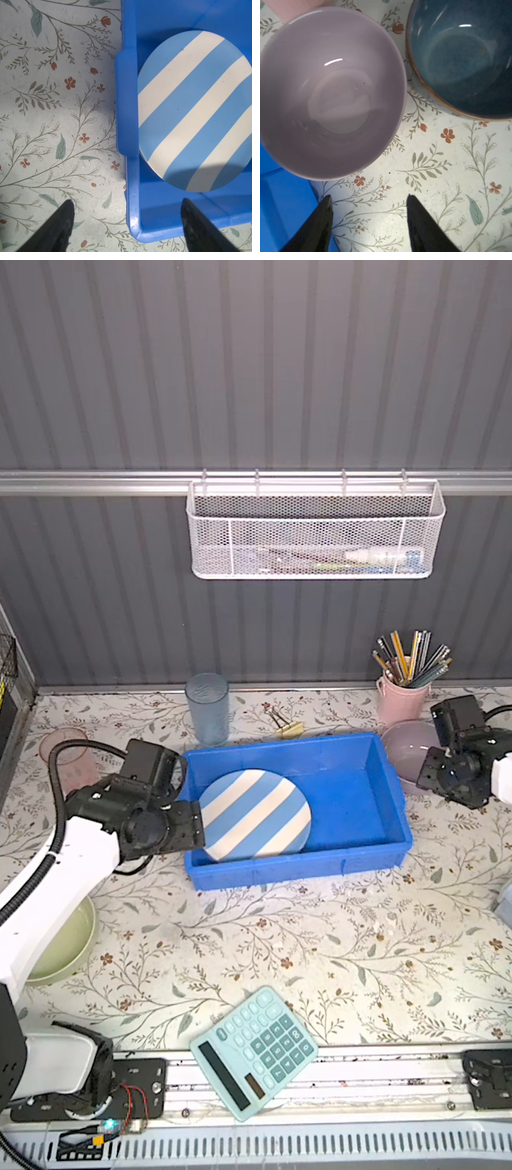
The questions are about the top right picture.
hmm, the dark-blue bowl seen at (492, 59)... left of my hand or right?
Right.
In the picture from the camera on the wrist, what's the up/down difference between the pink bowl seen at (329, 93) and the gripper's direction line?
3.2 centimetres up.
Vertical misalignment, gripper frame, to the dark-blue bowl seen at (492, 59): how much and which way?
7.5 centimetres up.
find the forward offset of the pink bowl seen at (329, 93) from the fingertips along the gripper's pointing direction
~13.2 centimetres.
How far forward is the dark-blue bowl seen at (492, 59), measured from the fingertips along where the gripper points?
~12.4 centimetres.
